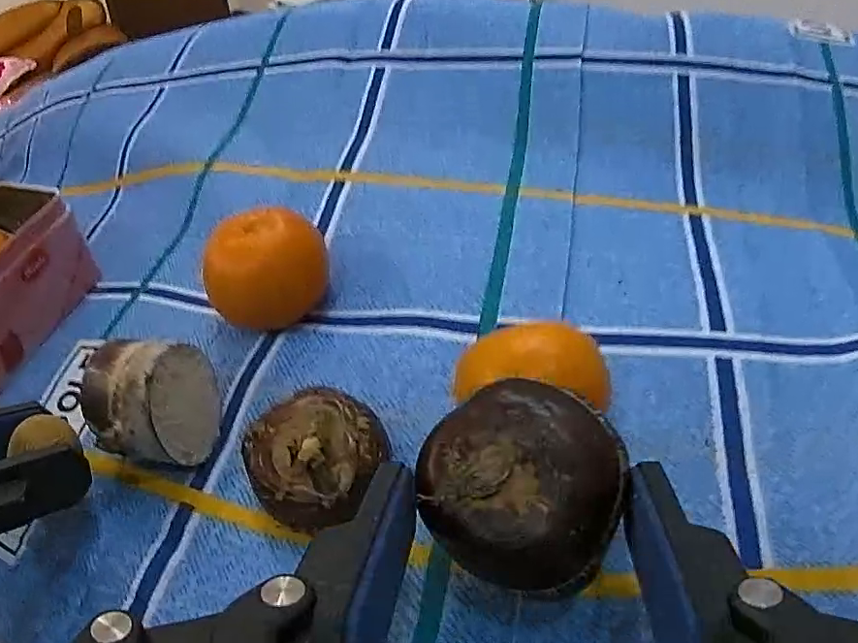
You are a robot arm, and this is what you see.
1. How wide do my fingers need to spread to hold the dark round passion fruit at column 522, row 476?
1.6in.
2. Find which of the dark round passion fruit at column 522, row 476 and the smaller orange at column 555, row 353 lies farther from the camera.
The smaller orange.
3. Find the real distance, not the image one, between the dark round passion fruit at column 522, row 476 and the smaller orange at column 555, row 353.
1.6in.
